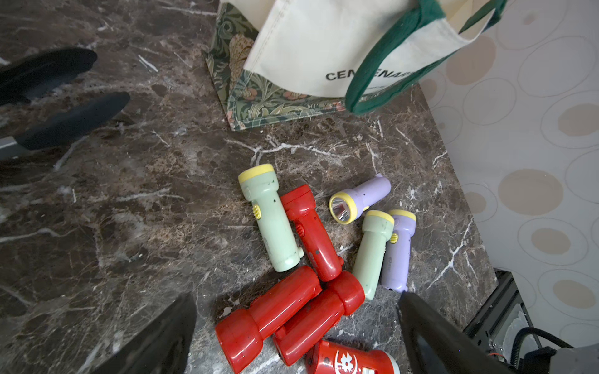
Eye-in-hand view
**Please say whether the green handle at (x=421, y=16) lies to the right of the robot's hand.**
Yes

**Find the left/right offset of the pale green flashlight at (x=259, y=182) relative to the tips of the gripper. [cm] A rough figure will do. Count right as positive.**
-4

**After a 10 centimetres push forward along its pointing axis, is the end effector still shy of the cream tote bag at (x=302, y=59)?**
Yes

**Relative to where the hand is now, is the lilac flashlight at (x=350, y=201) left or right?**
right

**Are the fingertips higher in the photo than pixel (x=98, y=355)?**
Yes

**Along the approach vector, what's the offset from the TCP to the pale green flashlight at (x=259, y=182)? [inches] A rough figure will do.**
6

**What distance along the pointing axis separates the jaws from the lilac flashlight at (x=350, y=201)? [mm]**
194

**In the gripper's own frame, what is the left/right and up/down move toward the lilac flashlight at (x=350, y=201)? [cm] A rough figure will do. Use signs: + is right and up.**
[8, -6]

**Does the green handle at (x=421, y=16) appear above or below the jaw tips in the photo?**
Above

